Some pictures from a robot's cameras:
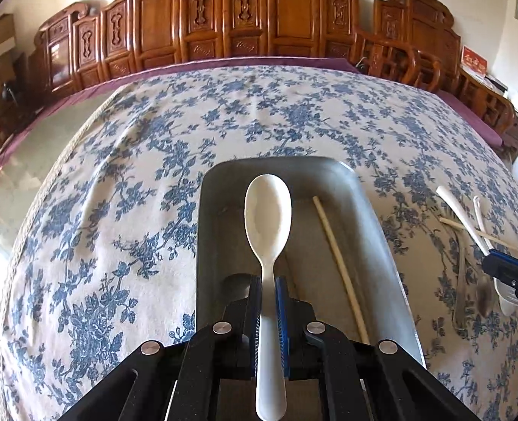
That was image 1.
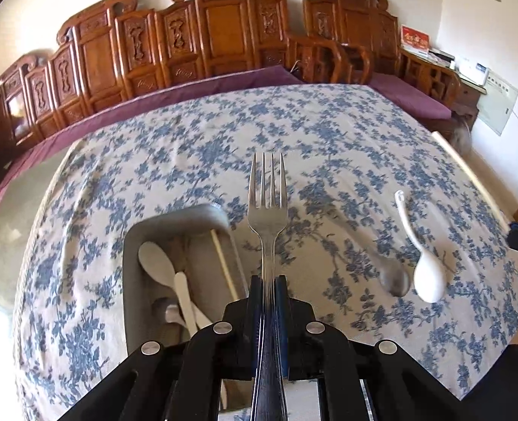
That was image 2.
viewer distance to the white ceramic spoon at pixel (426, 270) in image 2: 0.219 m
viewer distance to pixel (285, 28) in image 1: 0.910 m
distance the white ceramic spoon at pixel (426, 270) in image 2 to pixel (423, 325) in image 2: 0.067 m
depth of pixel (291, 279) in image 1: 0.177 m
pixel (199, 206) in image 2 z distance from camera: 0.256 m
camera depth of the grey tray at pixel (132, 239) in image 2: 0.242 m
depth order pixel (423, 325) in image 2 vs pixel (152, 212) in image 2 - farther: Pixel (152, 212) in image 2
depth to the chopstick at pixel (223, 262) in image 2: 0.263 m
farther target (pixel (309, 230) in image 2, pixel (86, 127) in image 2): Pixel (86, 127) in image 2
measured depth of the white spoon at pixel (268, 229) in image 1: 0.149 m
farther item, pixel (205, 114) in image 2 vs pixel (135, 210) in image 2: Pixel (205, 114) in image 2
